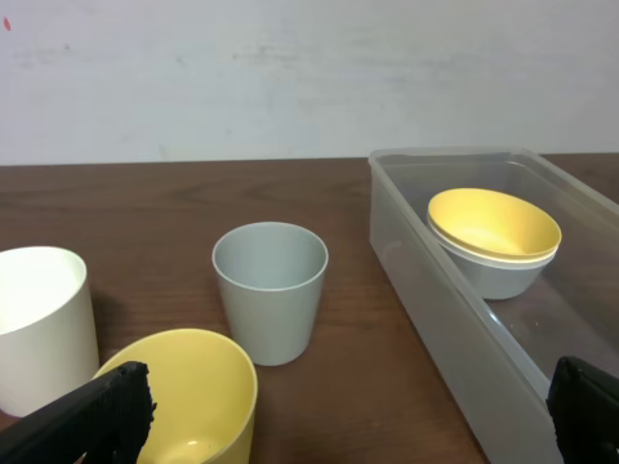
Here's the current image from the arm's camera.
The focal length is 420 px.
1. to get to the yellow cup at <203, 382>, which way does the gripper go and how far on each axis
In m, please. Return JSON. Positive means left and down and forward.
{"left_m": 0.077, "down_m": 0.104, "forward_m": 0.101}
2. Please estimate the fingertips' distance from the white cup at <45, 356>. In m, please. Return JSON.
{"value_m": 0.217}
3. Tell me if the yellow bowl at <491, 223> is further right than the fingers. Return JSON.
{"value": true}
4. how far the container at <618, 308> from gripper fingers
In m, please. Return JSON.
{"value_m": 0.340}
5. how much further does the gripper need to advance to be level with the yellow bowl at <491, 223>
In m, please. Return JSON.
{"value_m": 0.310}
